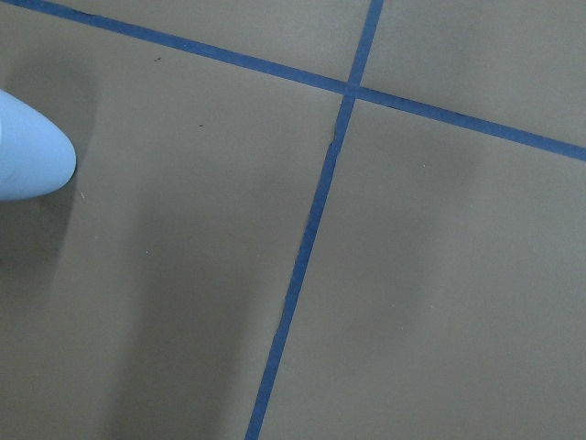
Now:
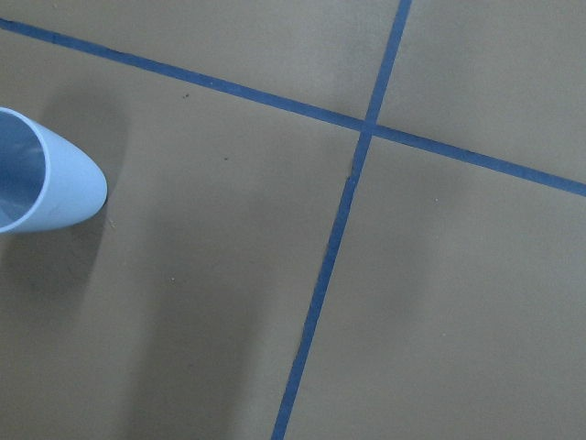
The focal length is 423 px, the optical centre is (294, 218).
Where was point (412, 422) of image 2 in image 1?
[399, 398]
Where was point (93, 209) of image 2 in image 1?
[61, 179]
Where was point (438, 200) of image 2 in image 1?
[425, 166]
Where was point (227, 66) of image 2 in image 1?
[201, 26]
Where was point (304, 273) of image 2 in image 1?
[285, 245]
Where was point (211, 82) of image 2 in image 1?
[184, 43]
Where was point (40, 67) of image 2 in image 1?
[3, 31]
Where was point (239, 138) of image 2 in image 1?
[214, 103]
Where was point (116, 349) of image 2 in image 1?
[90, 327]
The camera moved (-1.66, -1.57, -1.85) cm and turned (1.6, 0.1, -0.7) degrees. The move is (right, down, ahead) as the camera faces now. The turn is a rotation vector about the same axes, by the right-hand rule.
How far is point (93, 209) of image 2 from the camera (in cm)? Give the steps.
In image 1: (61, 179)
Lens distortion: small
Without the rotation = (61, 179) rotated by (-1.6, -0.1, 0.7) degrees = (61, 188)
Disparity in x = 61 - 93 = -32 px
Pixels from centre = 61 - 294 = -233 px
Depth = (focal length * move right - pixels from centre * move ahead) / disparity = (423 * (-1.66) - (-233) * (-1.85)) / (-32) = (-702.18 - 431.05) / (-32) = -1133.23 / (-32) = 35.4 cm
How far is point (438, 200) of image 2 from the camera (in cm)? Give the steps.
In image 1: (425, 166)
Lens distortion: small
Without the rotation = (425, 166) rotated by (-1.6, -0.1, 0.7) degrees = (424, 180)
Disparity in y = 180 - 200 = -20 px
Pixels from centre = 180 - 218 = -38 px
Depth = (focal length * move down - pixels from centre * move ahead) / disparity = (423 * (-1.57) - (-38) * (-1.85)) / (-20) = (-664.11 - 70.3) / (-20) = -734.41 / (-20) = 36.7 cm
